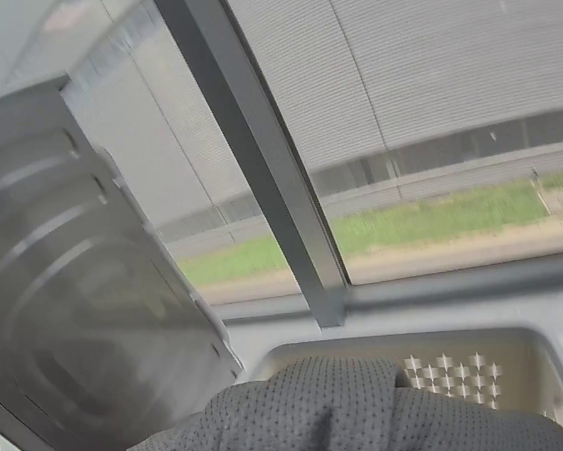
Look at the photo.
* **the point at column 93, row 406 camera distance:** 0.381 m
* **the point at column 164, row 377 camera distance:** 0.499 m
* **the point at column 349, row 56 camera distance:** 0.688 m
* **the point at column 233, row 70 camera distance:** 0.672 m
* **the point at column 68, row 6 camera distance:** 0.753 m
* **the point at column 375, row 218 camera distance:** 0.874 m
